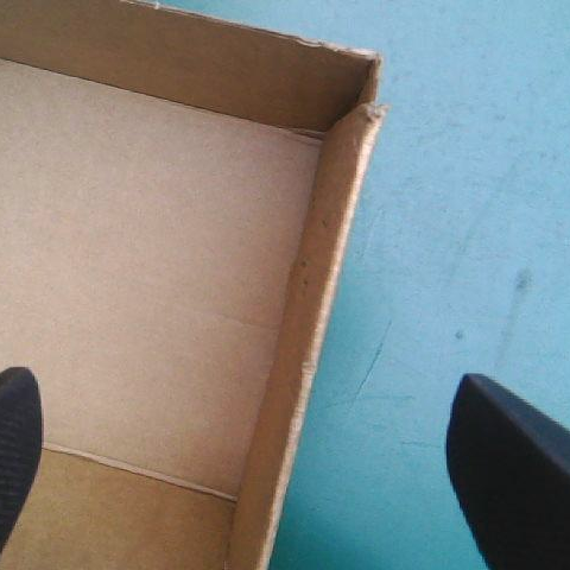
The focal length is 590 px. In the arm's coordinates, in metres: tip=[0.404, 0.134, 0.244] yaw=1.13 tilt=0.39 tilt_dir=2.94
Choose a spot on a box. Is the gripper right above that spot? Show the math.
Box: pixel (111, 187)
Spot straight below the gripper: (271, 331)
Error right in the picture ≈ -0.078 m
Error up in the picture ≈ 0.066 m
Picture right, in the arm's axes = (cos(yaw), sin(yaw)) = (cos(1.13), sin(1.13)) = (0.427, 0.904)
Picture up, in the arm's axes = (-sin(yaw), cos(yaw)) = (-0.904, 0.427)
Move = error right × picture right + error up × picture up = -0.078 × (0.427, 0.904) + 0.066 × (-0.904, 0.427) = (-0.093, -0.042) m
New position = tip + move = (0.404, 0.134) + (-0.093, -0.042) = (0.311, 0.092) m
Length of the move = √((-0.093)² + (-0.042)²) = 0.102 m
Lined up (within 0.02 m)? 0.102 ≥ 0.02, so no
